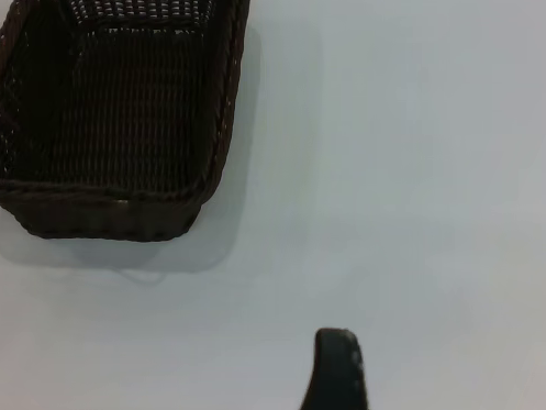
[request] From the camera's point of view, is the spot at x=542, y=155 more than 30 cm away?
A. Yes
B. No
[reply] A
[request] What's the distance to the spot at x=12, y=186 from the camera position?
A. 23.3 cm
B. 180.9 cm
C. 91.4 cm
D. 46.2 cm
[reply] D
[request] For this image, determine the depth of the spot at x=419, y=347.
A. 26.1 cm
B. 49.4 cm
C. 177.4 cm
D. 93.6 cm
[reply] B
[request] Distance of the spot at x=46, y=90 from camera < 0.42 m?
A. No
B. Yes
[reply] A
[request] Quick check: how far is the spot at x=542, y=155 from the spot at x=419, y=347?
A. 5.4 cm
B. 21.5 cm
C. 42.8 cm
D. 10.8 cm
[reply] B
